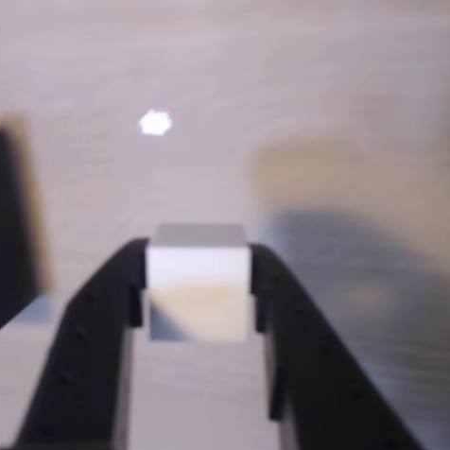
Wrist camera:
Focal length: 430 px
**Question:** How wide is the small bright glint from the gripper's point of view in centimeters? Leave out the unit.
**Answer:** 1.5

